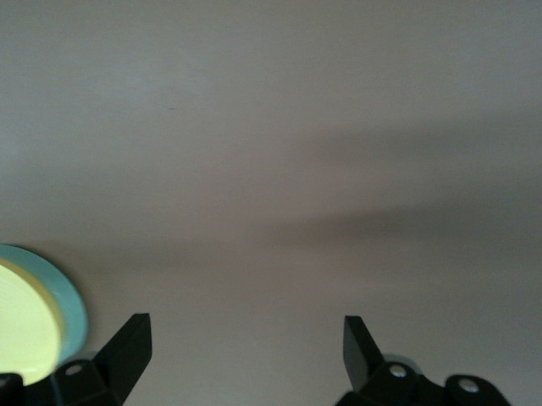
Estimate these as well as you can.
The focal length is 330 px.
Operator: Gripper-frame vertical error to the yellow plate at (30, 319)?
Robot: down: 0.089 m
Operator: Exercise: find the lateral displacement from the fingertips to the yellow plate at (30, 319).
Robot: left: 0.254 m
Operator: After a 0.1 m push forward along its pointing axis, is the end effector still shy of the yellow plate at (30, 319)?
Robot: yes
